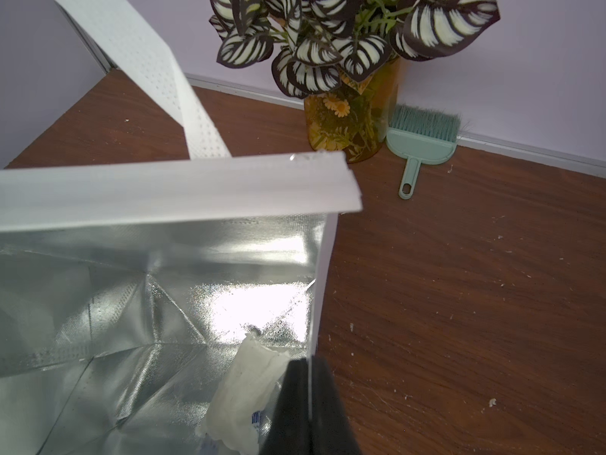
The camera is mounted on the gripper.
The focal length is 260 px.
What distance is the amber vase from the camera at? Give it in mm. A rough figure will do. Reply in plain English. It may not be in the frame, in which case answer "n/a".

It's 382 mm away.

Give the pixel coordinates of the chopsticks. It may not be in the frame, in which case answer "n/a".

n/a

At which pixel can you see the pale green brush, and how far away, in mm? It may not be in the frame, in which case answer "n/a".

<421, 137>, 463 mm

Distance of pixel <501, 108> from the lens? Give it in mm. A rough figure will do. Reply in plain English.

Maybe 425 mm.

